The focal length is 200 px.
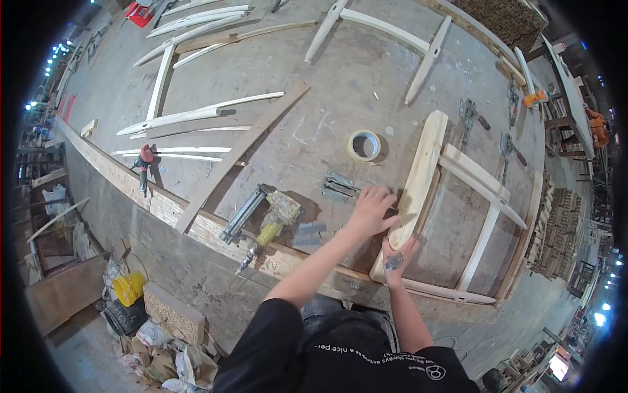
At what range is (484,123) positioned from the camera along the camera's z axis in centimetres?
46.0

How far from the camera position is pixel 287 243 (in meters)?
0.633

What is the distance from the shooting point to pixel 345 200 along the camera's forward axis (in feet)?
2.050

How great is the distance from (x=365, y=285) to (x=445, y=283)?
37.5 centimetres

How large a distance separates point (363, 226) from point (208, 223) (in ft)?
1.551

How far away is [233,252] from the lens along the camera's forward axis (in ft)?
1.922

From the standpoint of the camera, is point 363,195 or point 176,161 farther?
point 176,161

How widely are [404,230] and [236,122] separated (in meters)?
0.621

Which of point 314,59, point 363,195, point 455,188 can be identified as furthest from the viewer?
point 455,188

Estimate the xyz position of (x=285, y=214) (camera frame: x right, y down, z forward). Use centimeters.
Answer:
(-9.6, 2.2, 55.2)

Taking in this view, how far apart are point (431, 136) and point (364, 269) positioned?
0.489m

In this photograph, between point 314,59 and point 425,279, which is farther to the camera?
point 425,279

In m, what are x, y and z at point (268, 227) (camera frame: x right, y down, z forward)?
(-0.147, 0.061, 0.561)

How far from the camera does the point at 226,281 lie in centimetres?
148.5

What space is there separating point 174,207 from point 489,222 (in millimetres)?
1222

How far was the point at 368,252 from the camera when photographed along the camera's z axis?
0.639 metres

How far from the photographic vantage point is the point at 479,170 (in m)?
0.555

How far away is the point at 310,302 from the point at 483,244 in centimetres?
73.2

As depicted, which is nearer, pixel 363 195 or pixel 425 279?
pixel 363 195

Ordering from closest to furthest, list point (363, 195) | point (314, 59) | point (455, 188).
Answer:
1. point (363, 195)
2. point (314, 59)
3. point (455, 188)

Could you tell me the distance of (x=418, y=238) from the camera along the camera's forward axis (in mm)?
623

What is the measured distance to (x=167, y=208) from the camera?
0.565 metres

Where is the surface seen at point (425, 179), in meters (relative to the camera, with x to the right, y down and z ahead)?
(0.323, -0.083, 0.551)
